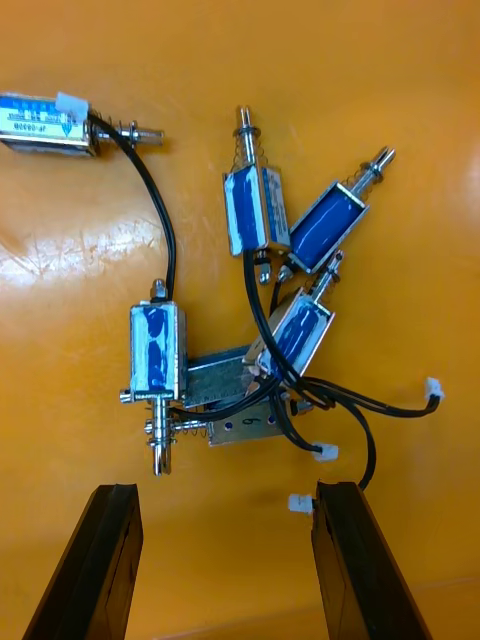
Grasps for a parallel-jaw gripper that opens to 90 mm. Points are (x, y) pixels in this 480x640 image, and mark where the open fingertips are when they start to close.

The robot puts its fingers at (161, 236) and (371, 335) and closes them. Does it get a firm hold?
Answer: Yes

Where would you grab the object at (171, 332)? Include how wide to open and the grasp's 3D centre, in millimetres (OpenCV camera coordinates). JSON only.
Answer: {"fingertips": [[114, 314], [356, 313]], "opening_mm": 85, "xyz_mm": [2, 1, 138]}

